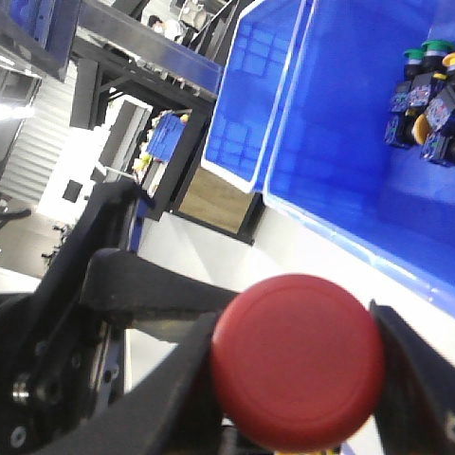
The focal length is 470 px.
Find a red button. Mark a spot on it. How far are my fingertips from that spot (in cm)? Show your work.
Where the fingertips would meet: pixel (300, 344), depth ≈ 11.7 cm
Red button: pixel (298, 351), depth ≈ 9.7 cm
Ahead = object depth - fingertip depth = 9.7 - 11.7 = -2.0 cm
Right of the fingertips ≈ -0.1 cm
Down from the fingertips ≈ -0.4 cm
Distance = √(ahead² + right² + down²) = √((-2.0)² + (-0.1)² + (-0.4)²) = 2.0 cm
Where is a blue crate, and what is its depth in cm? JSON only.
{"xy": [270, 28], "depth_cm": 94.5}
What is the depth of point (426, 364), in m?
0.085
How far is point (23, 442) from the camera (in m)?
0.137
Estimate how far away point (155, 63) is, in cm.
94.8
